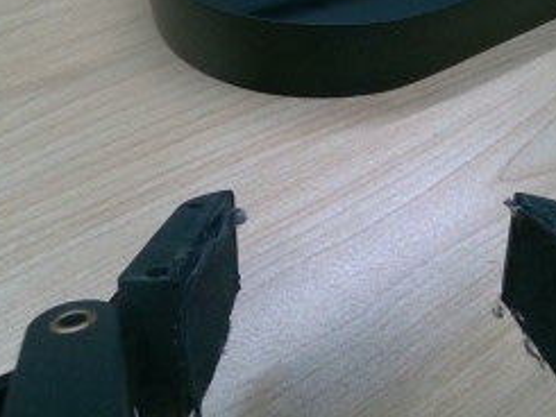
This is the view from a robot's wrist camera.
If I'm looking through this camera, how far away is the tray at <298, 53>? Answer in a sentence. The tray at <298, 53> sits 0.169 m from the camera.
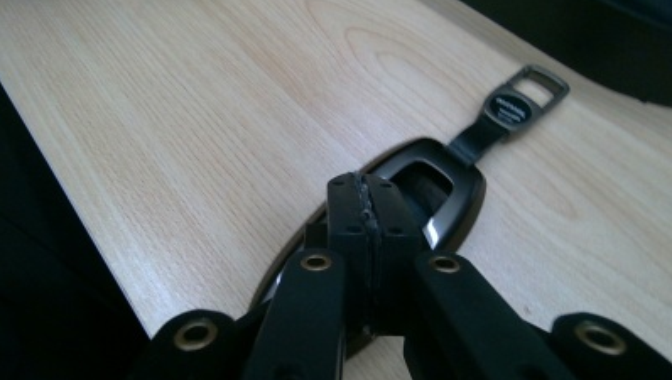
If I'm looking through this camera, how far away is the fob at <448, 193>? Answer in a sentence. The fob at <448, 193> sits 0.111 m from the camera.
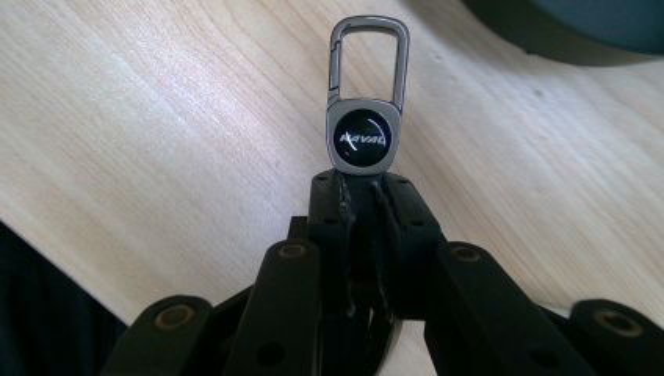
If I'm looking through this camera, how far away is the point at <130, 77>? Answer in a sentence. The point at <130, 77> sits 0.132 m from the camera.
